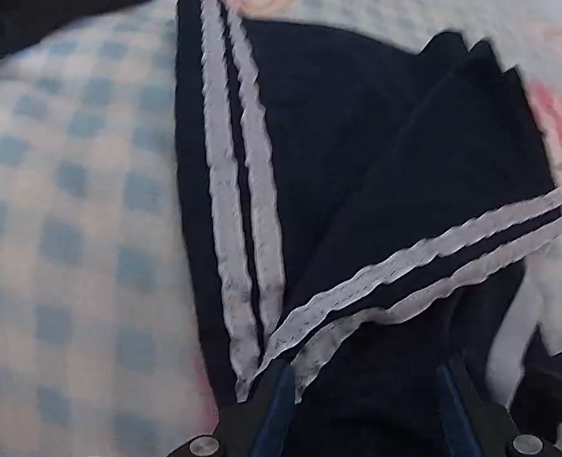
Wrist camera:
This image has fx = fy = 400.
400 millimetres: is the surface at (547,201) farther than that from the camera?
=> No
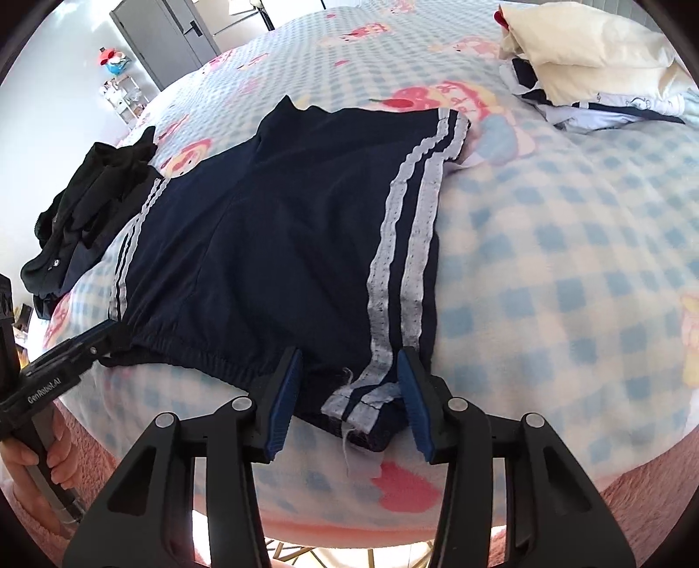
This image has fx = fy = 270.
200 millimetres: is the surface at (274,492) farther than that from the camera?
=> No
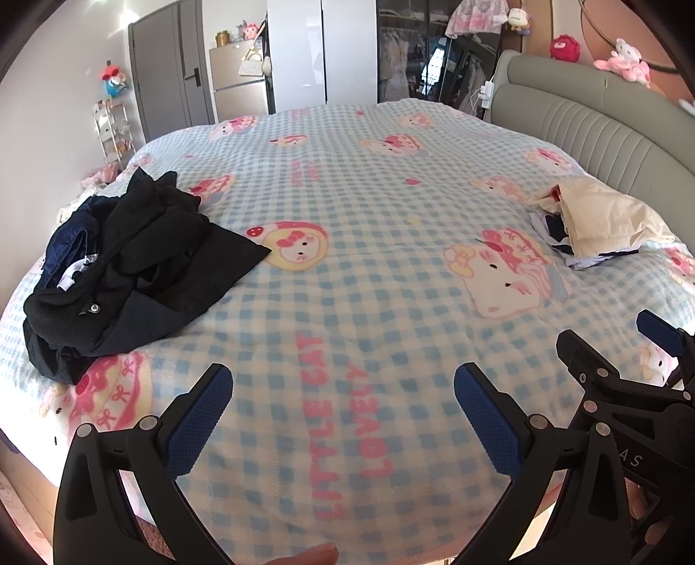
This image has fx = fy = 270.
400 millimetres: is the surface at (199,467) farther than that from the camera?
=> No
